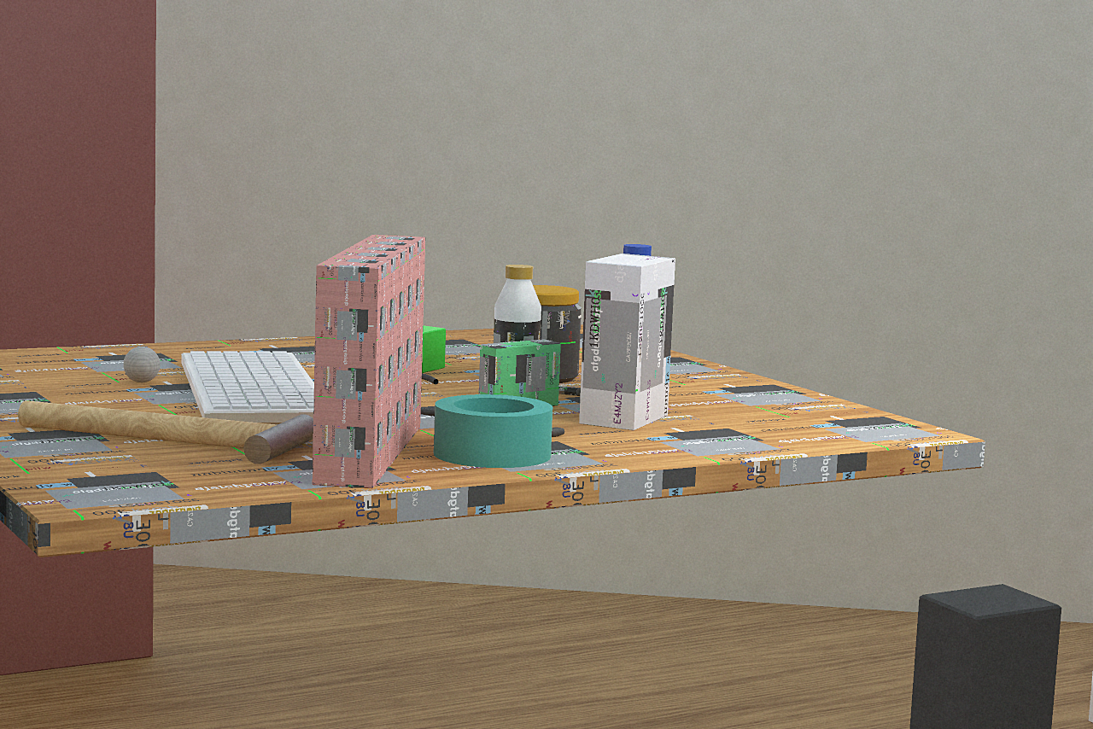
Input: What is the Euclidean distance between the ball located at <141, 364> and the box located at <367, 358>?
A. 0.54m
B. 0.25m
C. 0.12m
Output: A
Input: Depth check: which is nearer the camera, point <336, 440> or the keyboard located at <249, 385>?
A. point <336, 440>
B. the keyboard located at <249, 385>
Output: A
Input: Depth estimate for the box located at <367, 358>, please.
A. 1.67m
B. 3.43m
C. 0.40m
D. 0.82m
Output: A
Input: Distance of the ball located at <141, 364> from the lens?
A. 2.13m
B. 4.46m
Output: A
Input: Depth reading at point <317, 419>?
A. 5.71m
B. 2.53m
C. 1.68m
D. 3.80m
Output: C
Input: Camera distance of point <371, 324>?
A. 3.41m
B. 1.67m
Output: B
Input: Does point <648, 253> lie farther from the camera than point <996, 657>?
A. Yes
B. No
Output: B
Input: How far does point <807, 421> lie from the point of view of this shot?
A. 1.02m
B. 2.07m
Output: B
